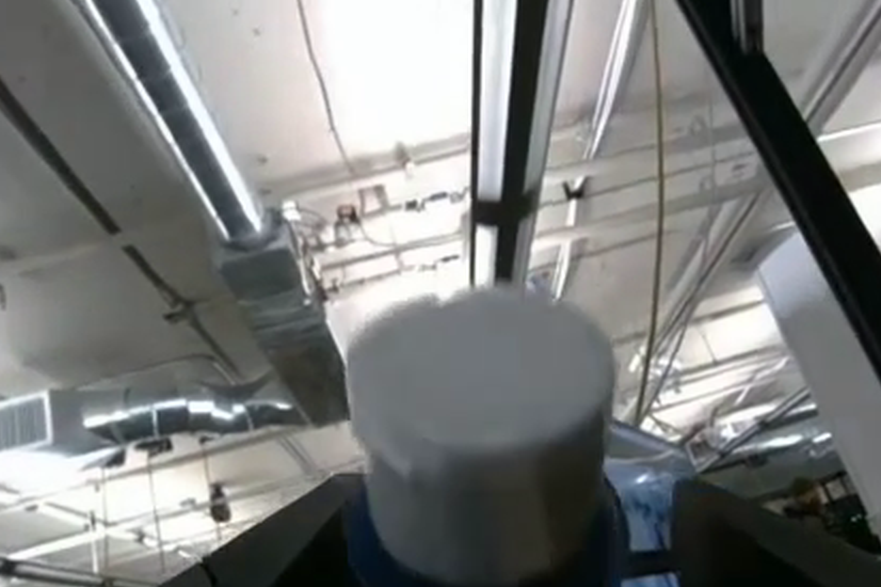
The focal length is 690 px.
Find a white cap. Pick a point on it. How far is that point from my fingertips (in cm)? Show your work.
Where the fingertips would meet: at (520, 505), depth ≈ 11.0 cm
White cap: at (481, 370), depth ≈ 7.2 cm
Forward = object depth - fingertip depth = 7.2 - 11.0 = -3.8 cm
Right of the fingertips ≈ -0.8 cm
Down from the fingertips ≈ -2.1 cm
Distance = √(forward² + right² + down²) = √((-3.8)² + (-0.8)² + (-2.1)²) = 4.4 cm
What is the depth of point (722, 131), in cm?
323.0
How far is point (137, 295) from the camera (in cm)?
306.4
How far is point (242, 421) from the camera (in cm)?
381.3
